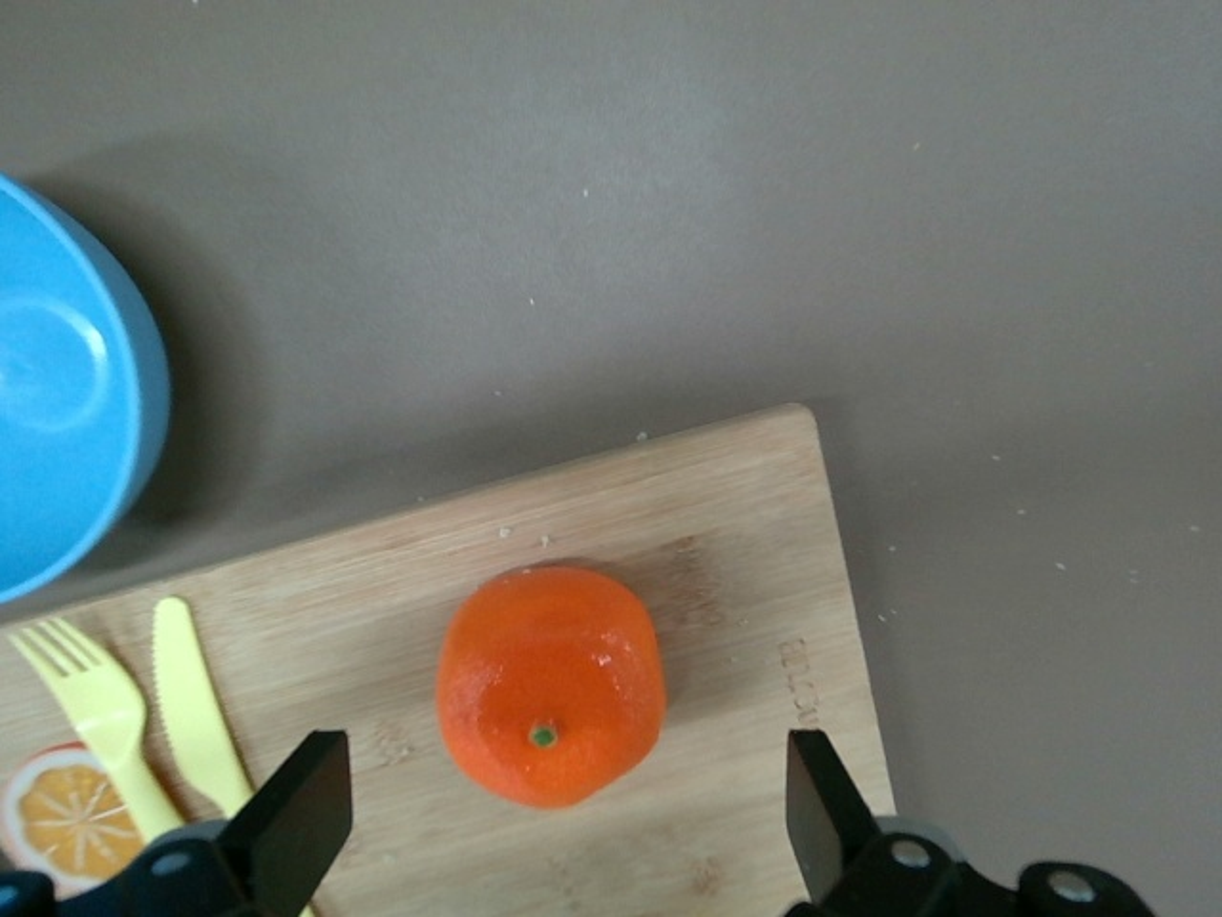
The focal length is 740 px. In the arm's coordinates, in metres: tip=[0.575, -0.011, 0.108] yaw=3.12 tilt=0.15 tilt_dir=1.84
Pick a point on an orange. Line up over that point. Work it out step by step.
Orange: at (548, 669)
Spot straight below the gripper: (573, 638)
Gap right in the image: about -0.007 m
Gap up in the image: about -0.007 m
Image right, in the arm's axes = (cos(yaw), sin(yaw)) = (cos(3.12), sin(3.12)) = (-1.000, 0.022)
Image up, in the arm's axes = (-sin(yaw), cos(yaw)) = (-0.022, -1.000)
Move = gap right * image right + gap up * image up = -0.007 * (-1.000, 0.022) + (-0.007) * (-0.022, -1.000) = (0.007, 0.007) m
Target = tip + move = (0.575, -0.011) + (0.007, 0.007) = (0.582, -0.004) m
Length of the move = sqrt(0.007^2 + 0.007^2) = 0.010 m
Lined up to begin with (within 0.02 m)? 0.010 < 0.02, so yes
